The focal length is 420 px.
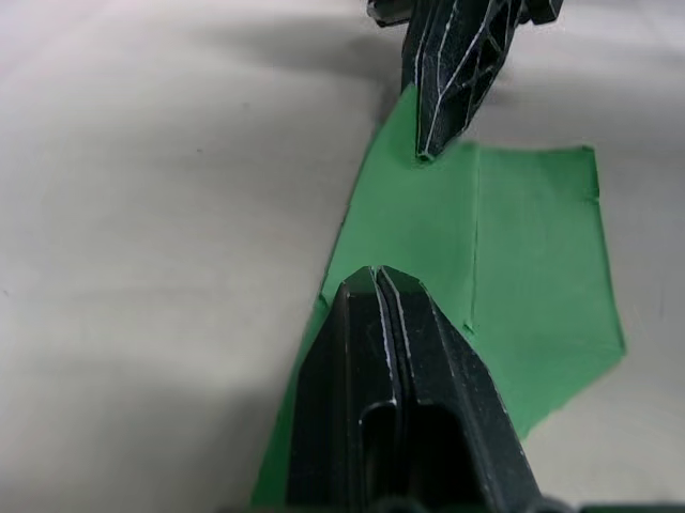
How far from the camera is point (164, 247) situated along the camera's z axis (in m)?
0.110

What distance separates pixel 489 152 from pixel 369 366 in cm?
9.0

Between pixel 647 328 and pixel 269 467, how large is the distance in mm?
93

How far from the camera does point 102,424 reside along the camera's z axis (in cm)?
8.1

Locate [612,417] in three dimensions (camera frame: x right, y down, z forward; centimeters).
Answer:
(5.7, 3.4, 8.7)

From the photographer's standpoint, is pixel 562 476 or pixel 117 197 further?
pixel 117 197

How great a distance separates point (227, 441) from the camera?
3.13 inches

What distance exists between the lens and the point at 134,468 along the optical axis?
0.251 ft

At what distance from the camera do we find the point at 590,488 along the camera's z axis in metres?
0.080

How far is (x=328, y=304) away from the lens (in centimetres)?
10.1

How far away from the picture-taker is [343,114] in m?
0.146

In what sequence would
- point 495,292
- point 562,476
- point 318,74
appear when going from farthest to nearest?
point 318,74
point 495,292
point 562,476

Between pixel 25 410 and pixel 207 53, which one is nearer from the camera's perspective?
pixel 25 410

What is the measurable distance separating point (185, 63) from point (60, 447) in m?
0.149

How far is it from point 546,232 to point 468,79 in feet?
0.174

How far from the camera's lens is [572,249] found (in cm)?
11.1

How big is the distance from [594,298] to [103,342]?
0.379 feet

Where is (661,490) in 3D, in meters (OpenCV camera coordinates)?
(0.061, 0.045, 0.079)

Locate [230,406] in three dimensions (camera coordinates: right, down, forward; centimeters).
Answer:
(-2.3, 3.0, 8.4)

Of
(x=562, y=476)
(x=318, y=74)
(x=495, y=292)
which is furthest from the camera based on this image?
(x=318, y=74)

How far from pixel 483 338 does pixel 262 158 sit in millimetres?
84

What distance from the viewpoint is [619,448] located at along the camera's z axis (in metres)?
0.085

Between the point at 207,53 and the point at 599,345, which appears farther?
the point at 207,53
